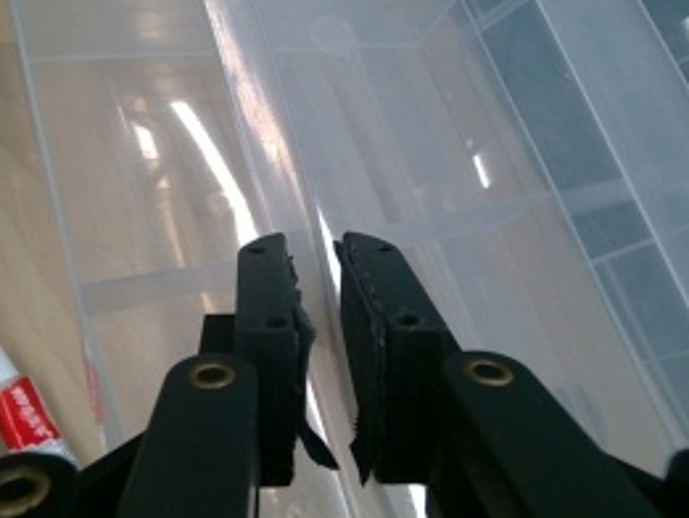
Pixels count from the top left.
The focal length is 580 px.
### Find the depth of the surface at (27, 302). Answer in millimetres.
About 251 mm.

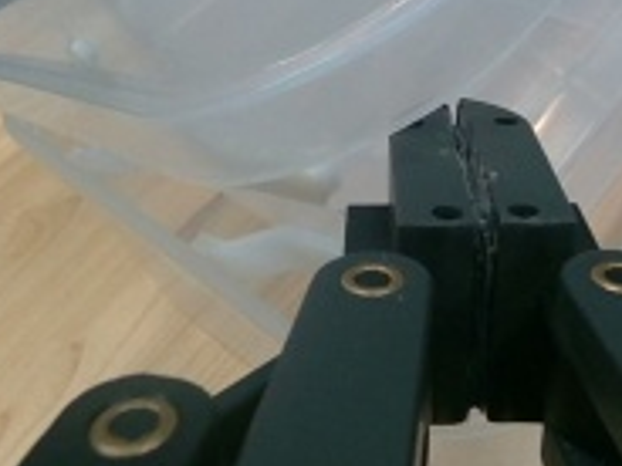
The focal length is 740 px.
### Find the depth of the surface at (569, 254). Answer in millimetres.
About 84 mm.

